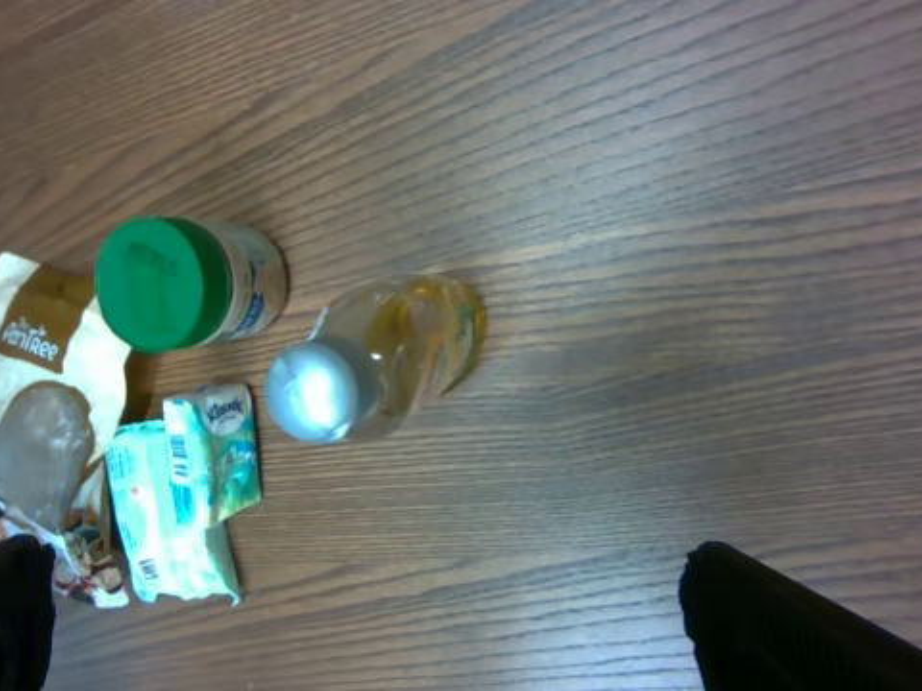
Q: Operator check: the snack pouch at (48, 392) left or right of TCP?
A: left
Q: Fingertips to the bottle at (385, 356), what's the distance? I need it in mm.
A: 115mm
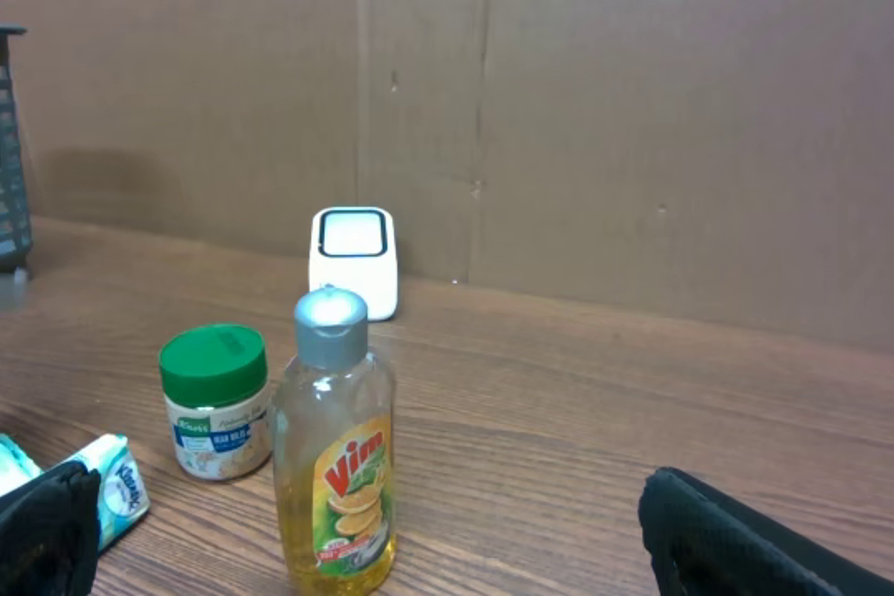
Q: Operator check: the bottle left or right of TCP?
A: left
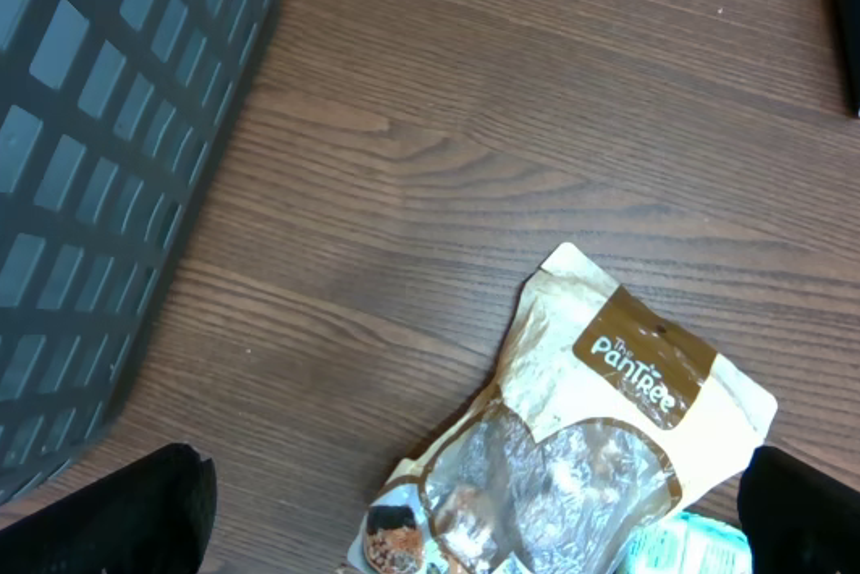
Q: Operator check: the snack pouch at (616, 419) left or right of TCP?
A: right
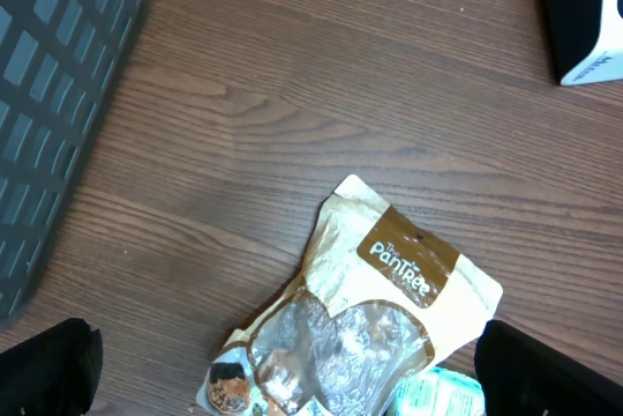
Q: Operator check: the snack pouch at (388, 301) left or right of TCP?
A: right
